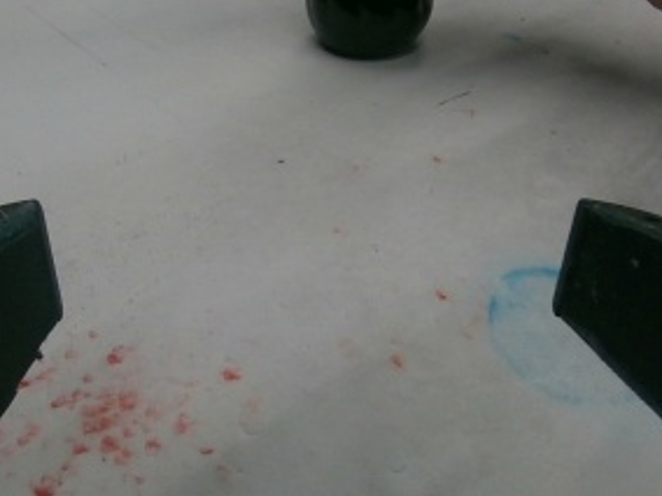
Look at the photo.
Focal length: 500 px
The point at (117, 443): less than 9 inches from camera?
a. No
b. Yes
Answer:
b. Yes
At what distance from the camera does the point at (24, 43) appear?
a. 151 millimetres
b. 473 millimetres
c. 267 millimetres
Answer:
c. 267 millimetres
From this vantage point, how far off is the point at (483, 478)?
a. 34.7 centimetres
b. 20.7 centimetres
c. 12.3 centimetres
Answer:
c. 12.3 centimetres
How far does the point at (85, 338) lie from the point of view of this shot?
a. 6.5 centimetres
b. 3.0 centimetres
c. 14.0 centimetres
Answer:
c. 14.0 centimetres
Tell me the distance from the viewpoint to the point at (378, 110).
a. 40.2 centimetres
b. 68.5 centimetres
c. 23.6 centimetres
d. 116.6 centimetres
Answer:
c. 23.6 centimetres
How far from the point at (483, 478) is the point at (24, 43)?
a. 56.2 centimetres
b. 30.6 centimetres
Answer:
b. 30.6 centimetres
